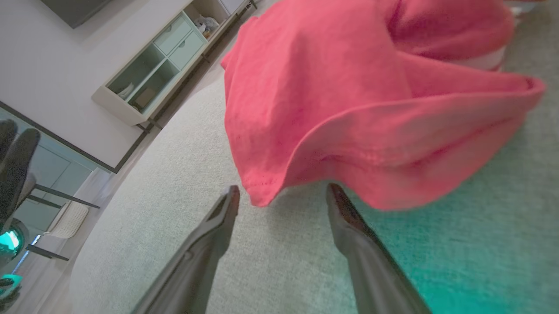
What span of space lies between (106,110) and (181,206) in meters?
2.112

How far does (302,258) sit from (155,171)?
0.295m

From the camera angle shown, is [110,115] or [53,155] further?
[53,155]

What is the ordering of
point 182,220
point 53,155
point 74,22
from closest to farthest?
point 182,220 < point 74,22 < point 53,155

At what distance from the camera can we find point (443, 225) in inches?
3.50

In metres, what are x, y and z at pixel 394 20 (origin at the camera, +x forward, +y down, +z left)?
(0.099, -0.073, -0.054)

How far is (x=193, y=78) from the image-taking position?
2.206 meters

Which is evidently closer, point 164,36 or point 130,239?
point 130,239

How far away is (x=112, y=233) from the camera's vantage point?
0.995ft

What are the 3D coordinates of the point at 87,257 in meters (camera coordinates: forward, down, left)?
(0.336, 0.133, 0.310)

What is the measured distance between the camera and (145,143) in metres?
1.857

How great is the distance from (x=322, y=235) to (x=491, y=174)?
7.9 cm

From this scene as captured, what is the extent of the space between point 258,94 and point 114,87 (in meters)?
2.149

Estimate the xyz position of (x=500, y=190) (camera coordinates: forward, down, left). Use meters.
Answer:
(0.082, 0.006, -0.087)

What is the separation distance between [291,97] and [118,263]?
28.4cm

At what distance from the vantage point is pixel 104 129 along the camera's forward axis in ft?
5.754

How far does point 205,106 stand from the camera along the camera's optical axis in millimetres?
367

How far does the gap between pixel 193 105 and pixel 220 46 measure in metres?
2.315

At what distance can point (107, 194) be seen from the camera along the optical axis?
165.0 cm

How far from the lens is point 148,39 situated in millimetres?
1649

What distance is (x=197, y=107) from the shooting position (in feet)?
1.310

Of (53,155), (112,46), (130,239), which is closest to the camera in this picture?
(130,239)
